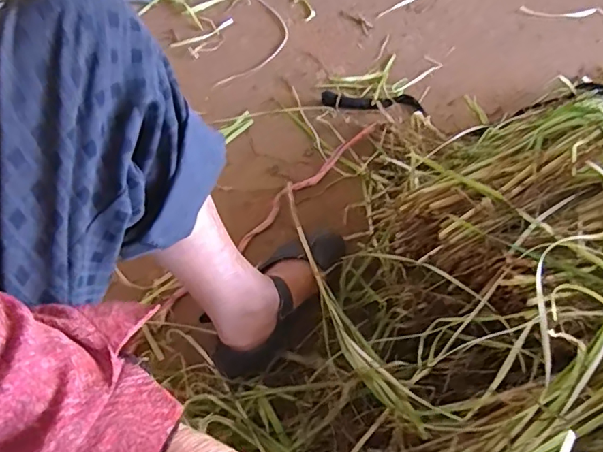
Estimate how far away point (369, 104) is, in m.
0.86
